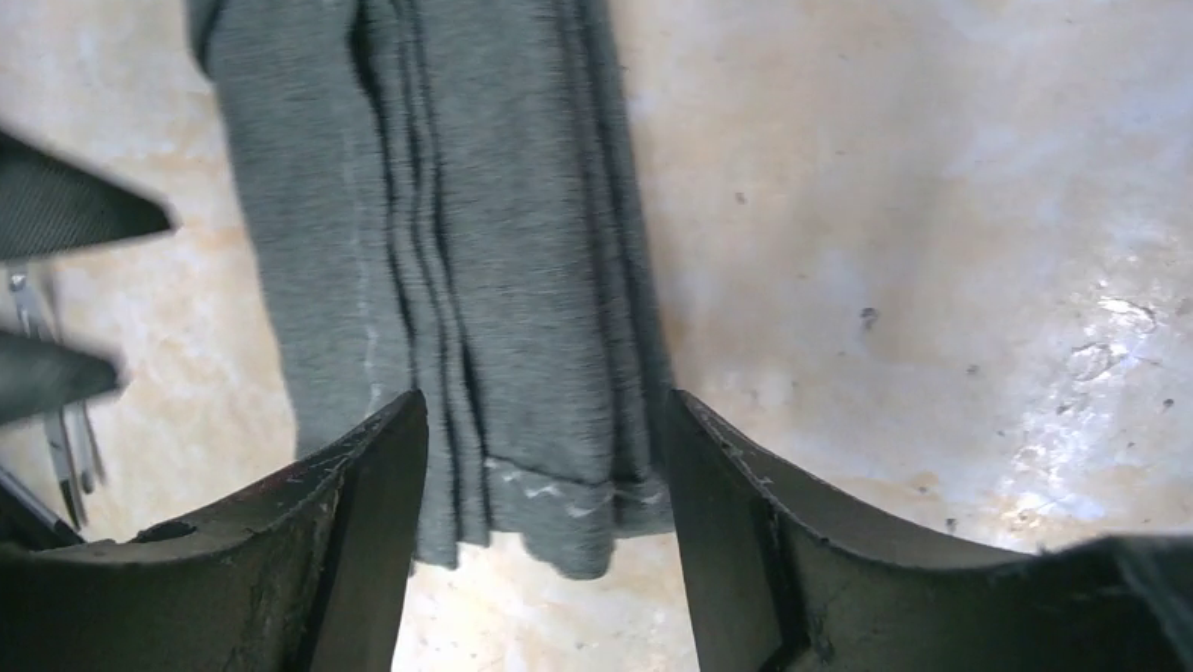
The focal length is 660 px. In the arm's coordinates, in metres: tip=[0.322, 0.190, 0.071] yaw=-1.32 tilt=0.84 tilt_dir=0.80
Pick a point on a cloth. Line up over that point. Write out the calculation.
Cloth: at (408, 61)
Going straight down, the gripper lands at: (625, 361)
Offset right in the image ≈ -0.080 m
Offset up in the image ≈ 0.088 m
Image right, in the arm's axes = (cos(yaw), sin(yaw)) = (cos(-1.32), sin(-1.32)) = (0.248, -0.969)
Image up, in the arm's axes = (-sin(yaw), cos(yaw)) = (0.969, 0.248)
Move = offset right * image right + offset up * image up = -0.080 * (0.248, -0.969) + 0.088 * (0.969, 0.248) = (0.065, 0.099) m
New position = tip + move = (0.322, 0.190) + (0.065, 0.099) = (0.387, 0.289) m
Distance to move = sqrt(0.065^2 + 0.099^2) = 0.118 m
Lined up before the move (within 0.02 m)? 0.118 >= 0.02, so no
